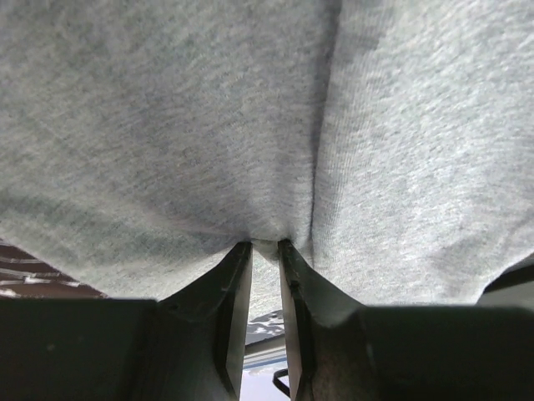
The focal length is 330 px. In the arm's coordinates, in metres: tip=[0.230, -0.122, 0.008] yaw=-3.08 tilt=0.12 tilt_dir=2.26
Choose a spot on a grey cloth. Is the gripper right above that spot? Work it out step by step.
Grey cloth: at (175, 129)
Where the gripper would land: (263, 241)
Gap right in the image ≈ -0.028 m
Gap up in the image ≈ 0.059 m
Image right, in the arm's axes = (cos(yaw), sin(yaw)) = (cos(-3.08), sin(-3.08)) = (-0.998, -0.062)
Image up, in the arm's axes = (-sin(yaw), cos(yaw)) = (0.062, -0.998)
Move = gap right * image right + gap up * image up = -0.028 * (-0.998, -0.062) + 0.059 * (0.062, -0.998) = (0.032, -0.057) m
New position = tip + move = (0.230, -0.122) + (0.032, -0.057) = (0.262, -0.179) m
Distance to move = sqrt(0.032^2 + (-0.057)^2) = 0.065 m
Lined up (within 0.02 m)? 0.065 >= 0.02, so no
